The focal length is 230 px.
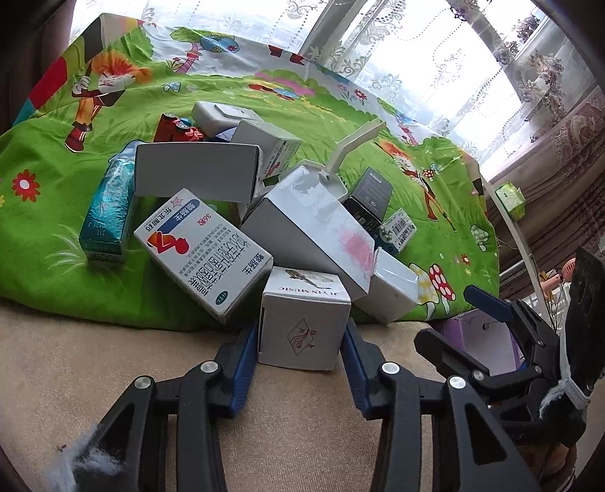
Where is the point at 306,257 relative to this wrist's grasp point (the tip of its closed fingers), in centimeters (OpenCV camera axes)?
(0.5, -3.7, 0.5)

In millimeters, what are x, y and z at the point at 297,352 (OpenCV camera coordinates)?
(0, 43, 106)

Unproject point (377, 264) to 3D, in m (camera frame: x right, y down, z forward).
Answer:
(0.057, 0.002, 0.161)

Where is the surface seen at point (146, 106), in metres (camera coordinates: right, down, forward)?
(-0.195, -0.200, 0.202)

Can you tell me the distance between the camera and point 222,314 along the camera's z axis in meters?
0.100

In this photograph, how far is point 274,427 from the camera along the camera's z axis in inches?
3.11

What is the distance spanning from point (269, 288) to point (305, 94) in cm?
50.2

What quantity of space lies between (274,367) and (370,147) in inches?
16.76

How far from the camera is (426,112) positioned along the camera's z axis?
578 millimetres

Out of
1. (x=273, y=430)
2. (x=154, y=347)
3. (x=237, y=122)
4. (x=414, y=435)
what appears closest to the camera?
(x=414, y=435)

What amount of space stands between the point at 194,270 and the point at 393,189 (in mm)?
330

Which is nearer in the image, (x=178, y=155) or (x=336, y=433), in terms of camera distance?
(x=336, y=433)

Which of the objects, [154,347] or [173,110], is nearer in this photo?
[154,347]

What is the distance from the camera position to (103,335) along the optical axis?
92 mm

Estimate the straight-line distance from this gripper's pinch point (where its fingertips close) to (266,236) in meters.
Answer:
0.053

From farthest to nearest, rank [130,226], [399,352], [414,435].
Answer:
[399,352]
[130,226]
[414,435]

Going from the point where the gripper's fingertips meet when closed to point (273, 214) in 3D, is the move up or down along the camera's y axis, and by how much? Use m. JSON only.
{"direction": "up", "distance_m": 0.061}

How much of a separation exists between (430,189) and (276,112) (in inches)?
14.34

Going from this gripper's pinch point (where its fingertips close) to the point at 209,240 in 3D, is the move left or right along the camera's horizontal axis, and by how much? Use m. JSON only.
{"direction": "left", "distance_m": 0.044}

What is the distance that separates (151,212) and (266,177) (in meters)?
0.098

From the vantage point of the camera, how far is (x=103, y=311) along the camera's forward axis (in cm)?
9.8

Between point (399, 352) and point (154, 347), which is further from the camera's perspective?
point (399, 352)

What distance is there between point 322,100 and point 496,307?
52.5cm

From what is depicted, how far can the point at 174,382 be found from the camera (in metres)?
0.070

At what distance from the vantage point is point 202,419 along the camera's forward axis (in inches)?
2.00

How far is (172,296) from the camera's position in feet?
0.413

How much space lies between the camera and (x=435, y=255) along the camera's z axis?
0.296m
